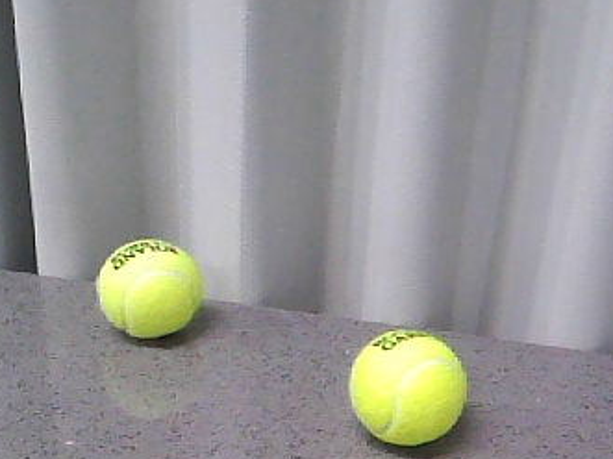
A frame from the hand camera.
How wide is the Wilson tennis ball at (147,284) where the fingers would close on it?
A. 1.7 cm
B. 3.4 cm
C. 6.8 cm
C
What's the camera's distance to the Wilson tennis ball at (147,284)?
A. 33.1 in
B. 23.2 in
B
